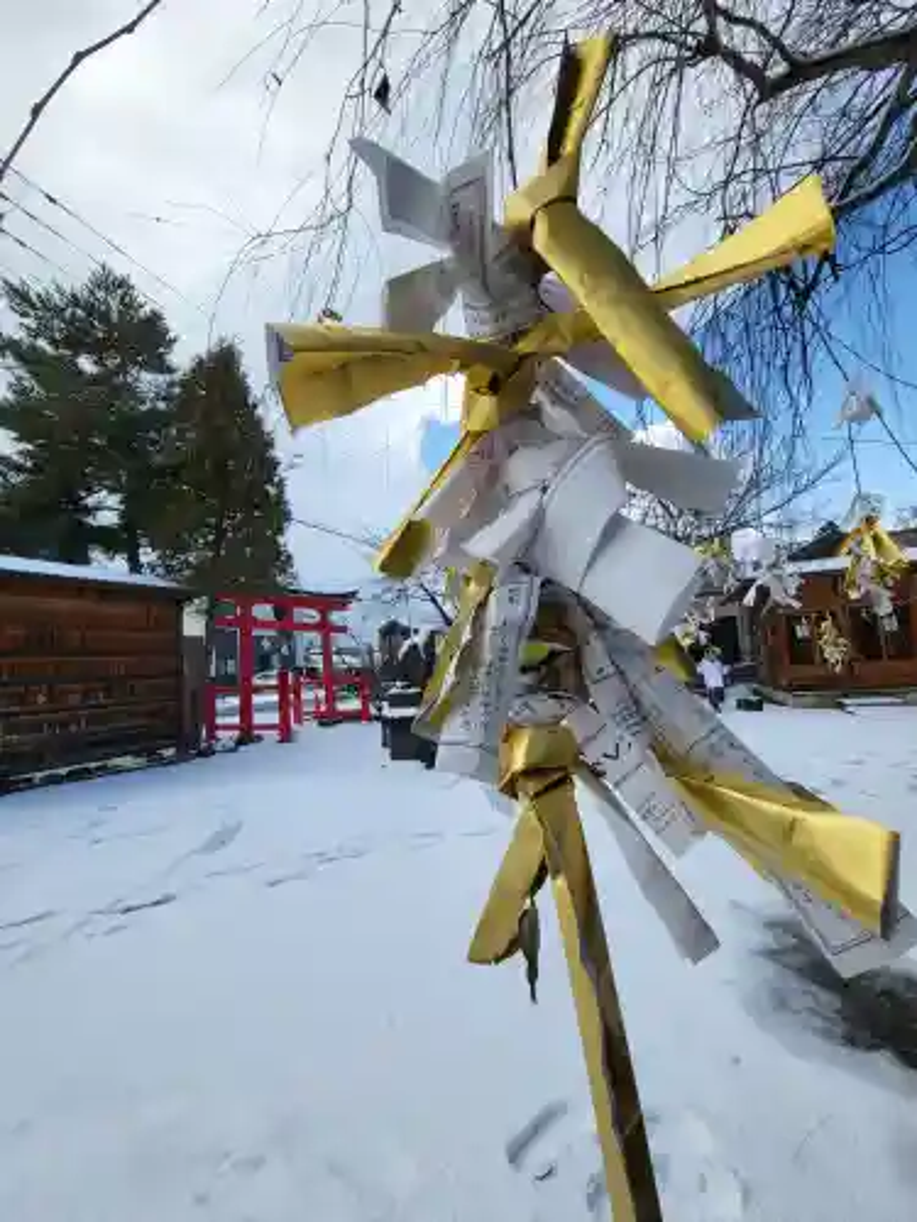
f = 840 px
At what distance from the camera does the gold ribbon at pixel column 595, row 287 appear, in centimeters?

24.2cm

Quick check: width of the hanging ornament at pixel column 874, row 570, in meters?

0.089m

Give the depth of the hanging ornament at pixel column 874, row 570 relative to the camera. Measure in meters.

1.216m

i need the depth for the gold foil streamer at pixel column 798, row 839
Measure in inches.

8.8in

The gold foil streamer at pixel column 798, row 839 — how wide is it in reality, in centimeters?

2.3cm

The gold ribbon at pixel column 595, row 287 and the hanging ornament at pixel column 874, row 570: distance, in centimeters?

112.6cm

